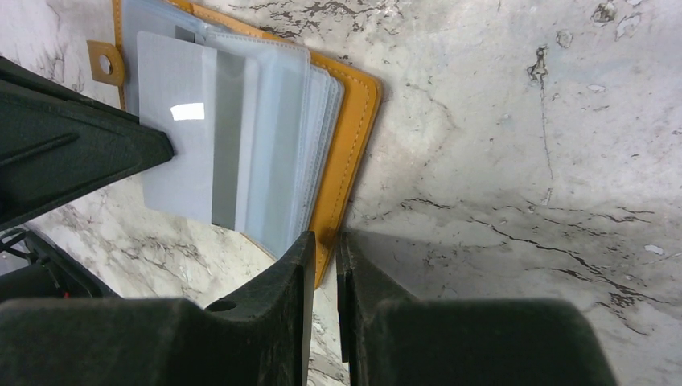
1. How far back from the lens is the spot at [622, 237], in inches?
The spot at [622, 237] sits about 3.8 in away.
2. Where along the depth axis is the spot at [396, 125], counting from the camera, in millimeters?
The depth is 123 mm.
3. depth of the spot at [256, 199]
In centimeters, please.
The depth is 16.2 cm.
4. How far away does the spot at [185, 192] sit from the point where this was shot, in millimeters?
I'd say 179 mm.
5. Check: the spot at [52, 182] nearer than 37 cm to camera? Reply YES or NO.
YES
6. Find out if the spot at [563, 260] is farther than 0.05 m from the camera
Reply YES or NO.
YES
